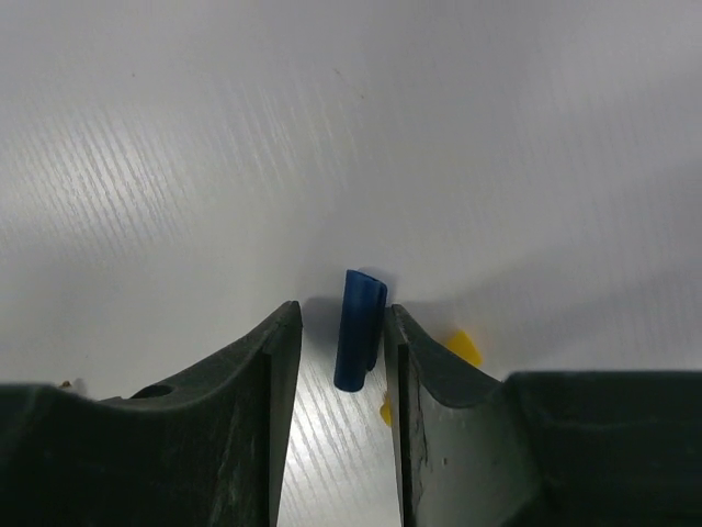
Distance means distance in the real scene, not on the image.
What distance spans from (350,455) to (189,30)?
159mm

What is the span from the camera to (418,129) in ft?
0.459

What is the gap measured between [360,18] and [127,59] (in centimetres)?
7.9

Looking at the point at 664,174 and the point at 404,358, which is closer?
the point at 404,358

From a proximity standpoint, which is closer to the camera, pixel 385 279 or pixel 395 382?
pixel 395 382

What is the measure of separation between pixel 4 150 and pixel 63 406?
6.29 inches

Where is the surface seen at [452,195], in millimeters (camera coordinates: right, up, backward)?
(31, 21, -143)

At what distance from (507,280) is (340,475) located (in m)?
0.096

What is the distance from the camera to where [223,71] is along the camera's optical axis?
0.142 m

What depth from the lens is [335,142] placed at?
0.143m

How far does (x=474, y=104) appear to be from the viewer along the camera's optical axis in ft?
0.451

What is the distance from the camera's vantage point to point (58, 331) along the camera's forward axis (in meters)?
0.162

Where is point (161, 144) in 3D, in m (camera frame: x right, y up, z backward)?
(-0.068, 0.040, -0.147)

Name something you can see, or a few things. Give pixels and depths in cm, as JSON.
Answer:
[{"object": "tabletop", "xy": [165, 165], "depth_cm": 14.8}, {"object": "dark blue cap", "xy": [358, 329], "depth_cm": 14.6}]

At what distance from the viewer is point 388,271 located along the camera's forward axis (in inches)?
5.84

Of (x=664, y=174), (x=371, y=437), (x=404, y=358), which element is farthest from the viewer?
(x=371, y=437)

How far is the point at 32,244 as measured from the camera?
6.19 inches

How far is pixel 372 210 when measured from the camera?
0.145m
